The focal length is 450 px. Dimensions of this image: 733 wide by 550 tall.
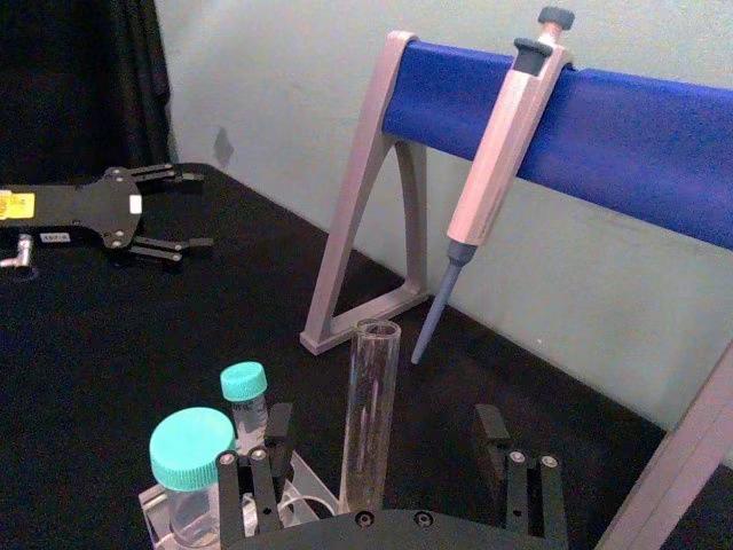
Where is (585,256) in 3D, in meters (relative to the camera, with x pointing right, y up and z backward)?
(0.195, 0.017, -0.393)

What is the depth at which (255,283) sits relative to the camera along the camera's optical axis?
1.722 ft

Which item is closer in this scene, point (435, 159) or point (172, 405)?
point (172, 405)

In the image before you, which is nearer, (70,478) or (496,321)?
(70,478)

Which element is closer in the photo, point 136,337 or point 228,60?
point 136,337

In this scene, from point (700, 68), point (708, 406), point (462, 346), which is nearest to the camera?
point (708, 406)

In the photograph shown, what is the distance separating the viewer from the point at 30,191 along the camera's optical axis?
0.333 m

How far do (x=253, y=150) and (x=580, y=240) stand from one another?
53.5 centimetres

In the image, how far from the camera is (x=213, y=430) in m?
0.195

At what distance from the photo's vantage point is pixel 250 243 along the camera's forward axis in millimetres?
608

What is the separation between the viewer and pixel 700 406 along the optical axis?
0.222 meters

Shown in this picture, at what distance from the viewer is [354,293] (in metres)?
0.527

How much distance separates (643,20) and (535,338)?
28.3cm

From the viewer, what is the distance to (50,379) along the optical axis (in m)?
0.377

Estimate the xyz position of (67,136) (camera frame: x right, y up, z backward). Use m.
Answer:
(-0.562, 0.262, -0.845)

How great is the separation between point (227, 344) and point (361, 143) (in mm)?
226

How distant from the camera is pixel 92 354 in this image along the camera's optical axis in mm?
405

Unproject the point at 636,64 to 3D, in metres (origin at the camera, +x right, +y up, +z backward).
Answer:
(0.196, 0.152, -0.322)

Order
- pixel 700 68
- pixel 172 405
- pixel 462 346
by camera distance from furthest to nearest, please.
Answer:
1. pixel 462 346
2. pixel 172 405
3. pixel 700 68

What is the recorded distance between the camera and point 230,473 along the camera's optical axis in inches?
5.19

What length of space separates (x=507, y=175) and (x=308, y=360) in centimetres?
25.0

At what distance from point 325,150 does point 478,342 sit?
12.74 inches

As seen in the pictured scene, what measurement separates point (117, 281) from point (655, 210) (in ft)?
1.682
